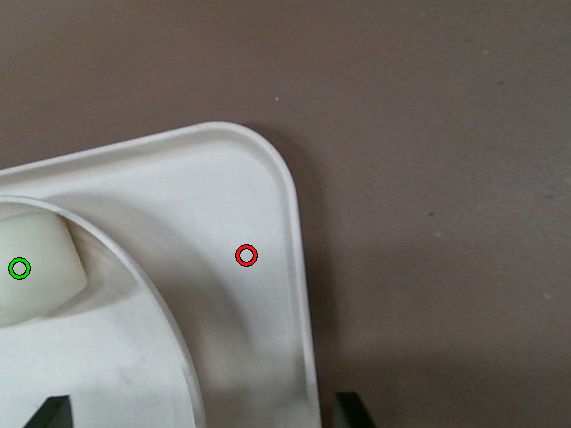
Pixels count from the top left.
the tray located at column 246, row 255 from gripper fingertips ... 60 mm
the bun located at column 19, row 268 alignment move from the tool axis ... Left 76 mm, then up 42 mm
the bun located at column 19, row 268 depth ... 191 mm
